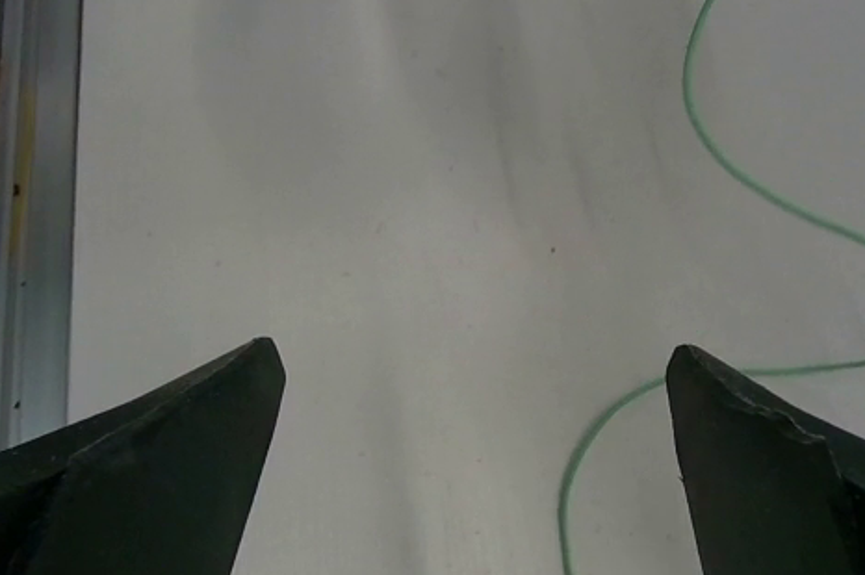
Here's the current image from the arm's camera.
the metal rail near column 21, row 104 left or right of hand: Left
